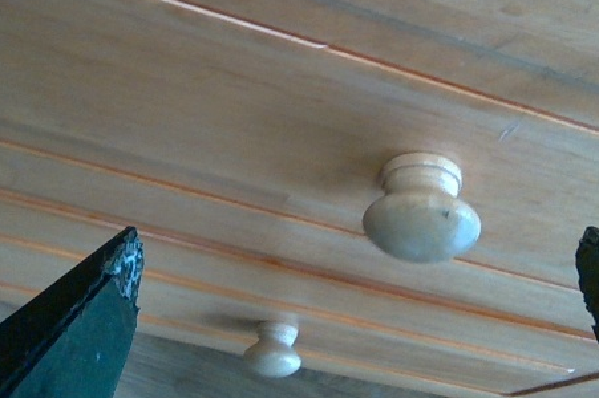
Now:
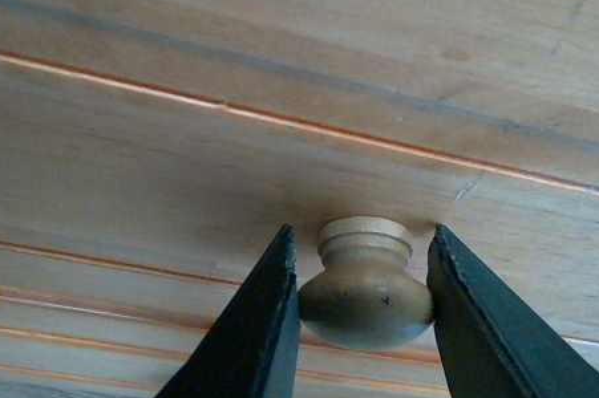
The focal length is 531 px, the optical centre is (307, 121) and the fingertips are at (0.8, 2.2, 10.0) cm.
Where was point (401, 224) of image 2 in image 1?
[452, 161]
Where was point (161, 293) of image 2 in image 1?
[232, 225]
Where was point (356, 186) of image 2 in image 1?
[419, 123]
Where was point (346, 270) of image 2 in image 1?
[411, 191]
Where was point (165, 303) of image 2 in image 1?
[233, 235]
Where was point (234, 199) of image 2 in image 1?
[318, 132]
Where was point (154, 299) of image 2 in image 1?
[225, 230]
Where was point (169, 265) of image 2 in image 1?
[246, 197]
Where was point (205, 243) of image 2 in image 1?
[283, 175]
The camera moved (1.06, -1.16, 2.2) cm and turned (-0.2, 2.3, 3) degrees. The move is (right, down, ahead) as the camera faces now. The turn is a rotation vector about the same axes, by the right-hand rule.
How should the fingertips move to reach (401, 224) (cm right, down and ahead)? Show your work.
Match in image 1: (452, 161)
Lens distortion: small
Corrected for the turn = (452, 161) rotated by (0.2, -2.3, -3) degrees = (431, 152)
Parallax in y = 152 − 224 = -72 px
Pixels from centre = 152 − 121 = 31 px
Depth = (focal length × move down − pixels from centre × move ahead) ÷ parallax = (531 × (-1.16) − 31 × 2.2) ÷ (-72) = (-615.96 − 68.2) ÷ (-72) = -684.16 ÷ (-72) = 9.5 cm
Right of the camera = (x − centre x) × depth ÷ focal length = (401 − 307) × 9.5 ÷ 531 = 1.7 cm
Down from the camera = (y − centre y) × depth ÷ focal length = (224 − 121) × 9.5 ÷ 531 = 1.8 cm
From the fingertips = (right, down, depth) − fingertips = (1.7, 1.8, 9.5) − (0.8, 2.2, 10.0) = (0.9, -0.4, -0.5) cm
Would the fingertips close on that exact spot? yes
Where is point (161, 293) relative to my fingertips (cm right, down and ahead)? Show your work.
Match in image 1: (232, 225)
Lens distortion: small
Corrected for the turn = (232, 225) rotated by (0.2, -2.3, -3) degrees = (216, 228)
Parallax in y = 228 − 293 = -65 px
Pixels from centre = 228 − 121 = 107 px
Depth = (focal length × move down − pixels from centre × move ahead) ÷ parallax = (531 × (-1.16) − 107 × 2.2) ÷ (-65) = (-615.96 − 235.4) ÷ (-65) = -851.36 ÷ (-65) = 13.1 cm
Right of the camera = (x − centre x) × depth ÷ focal length = (161 − 307) × 13.1 ÷ 531 = -3.6 cm
Down from the camera = (y − centre y) × depth ÷ focal length = (293 − 121) × 13.1 ÷ 531 = 4.2 cm
From the fingertips = (right, down, depth) − fingertips = (-3.6, 4.2, 13.1) − (0.8, 2.2, 10.0) = (-4.4, 2.0, 3.1) cm
Would the fingertips close on that exact spot? no
